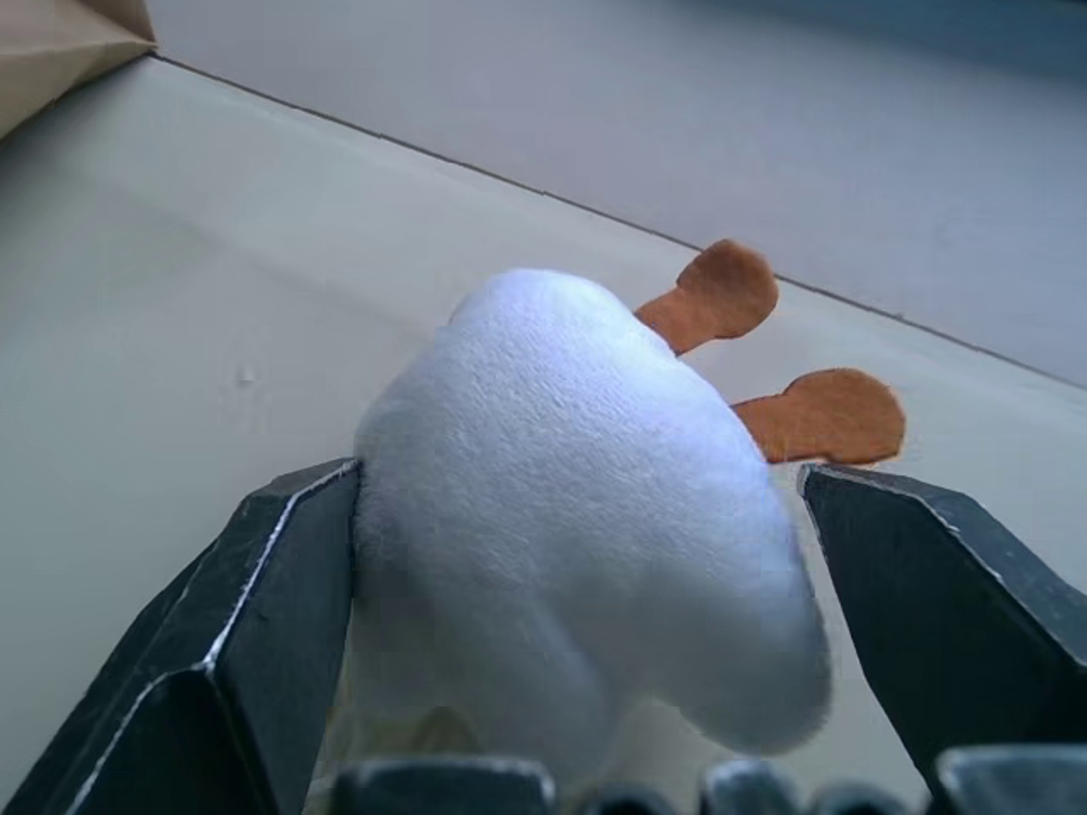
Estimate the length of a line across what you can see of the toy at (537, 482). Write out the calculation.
Physical size ≈ 6.3 cm
Edge pixels: (357, 432), (801, 556)
Size in the image = sqrt((801 - 357)^2 + (556 - 432)^2) = 461 px
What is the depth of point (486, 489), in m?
0.084
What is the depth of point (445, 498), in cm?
8.6
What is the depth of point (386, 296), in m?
0.149
